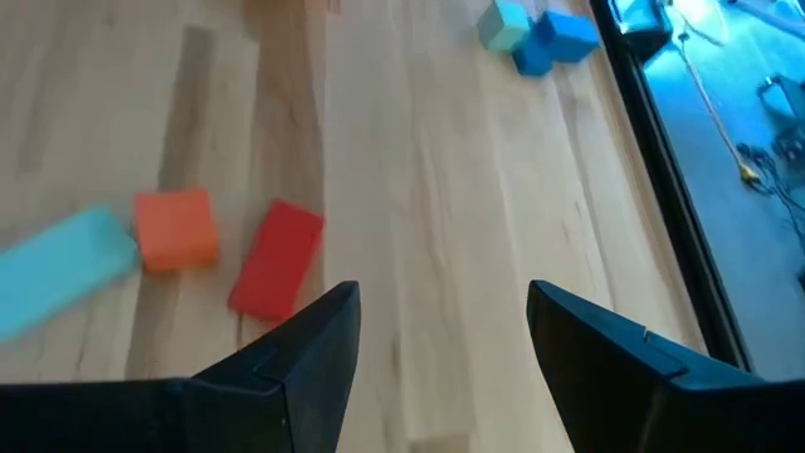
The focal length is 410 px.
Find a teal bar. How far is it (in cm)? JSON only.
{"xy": [63, 272], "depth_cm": 17.0}
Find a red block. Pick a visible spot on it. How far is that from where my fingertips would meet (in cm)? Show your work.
Where the fingertips would meet: pixel (450, 297), depth ~ 10.9 cm
Red block: pixel (278, 257), depth ~ 20.8 cm
Ahead = object depth - fingertip depth = 20.8 - 10.9 = 9.9 cm
Right of the fingertips ~ -7.8 cm
Down from the fingertips ~ -0.4 cm
Straight-line distance = sqrt(ahead**2 + right**2 + down**2) = sqrt(9.9**2 + (-7.8)**2 + (-0.4)**2) = 12.6 cm
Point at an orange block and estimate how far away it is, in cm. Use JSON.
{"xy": [176, 229], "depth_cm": 18.1}
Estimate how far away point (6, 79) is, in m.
0.201
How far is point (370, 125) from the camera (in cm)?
28.3
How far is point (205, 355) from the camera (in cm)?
19.2
